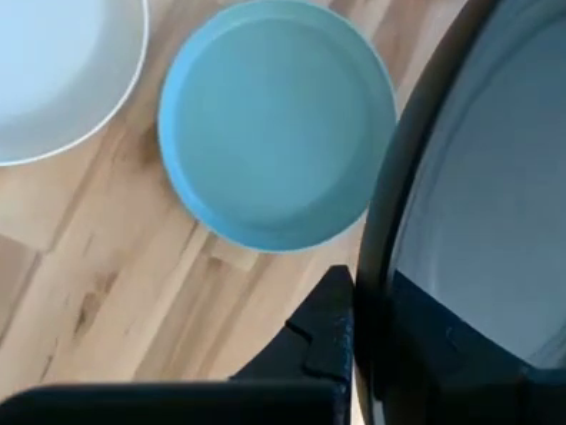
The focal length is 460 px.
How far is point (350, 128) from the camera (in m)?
0.382
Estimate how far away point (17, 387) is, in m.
0.314
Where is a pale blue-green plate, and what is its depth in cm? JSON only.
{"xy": [277, 118], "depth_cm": 35.8}
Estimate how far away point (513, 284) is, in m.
0.156
